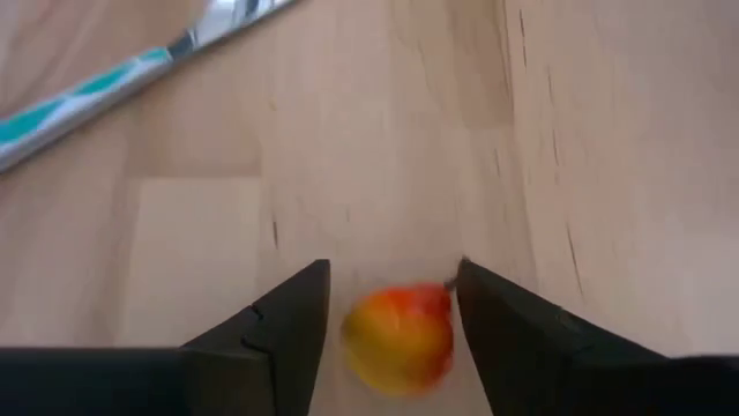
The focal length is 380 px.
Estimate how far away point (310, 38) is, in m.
0.15
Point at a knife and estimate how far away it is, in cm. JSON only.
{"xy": [110, 80], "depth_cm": 12.8}
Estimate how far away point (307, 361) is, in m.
0.08
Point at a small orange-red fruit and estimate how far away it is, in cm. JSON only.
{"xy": [398, 335], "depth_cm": 8.7}
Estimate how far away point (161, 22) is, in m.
0.14
